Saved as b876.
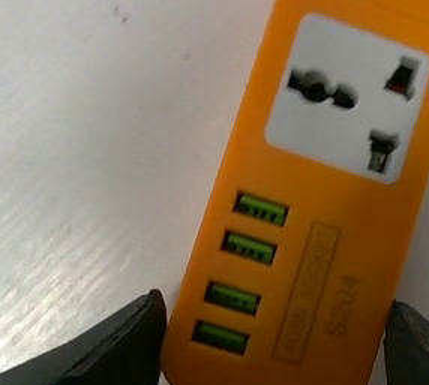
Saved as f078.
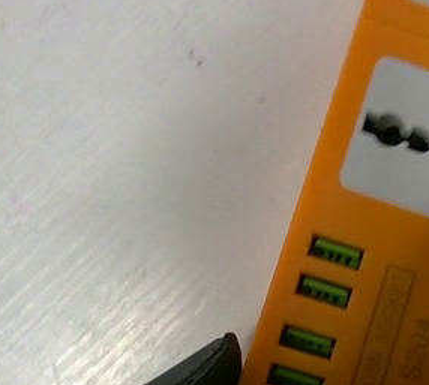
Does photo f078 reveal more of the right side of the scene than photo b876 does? No.
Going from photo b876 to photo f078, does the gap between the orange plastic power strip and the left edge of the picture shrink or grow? Grow.
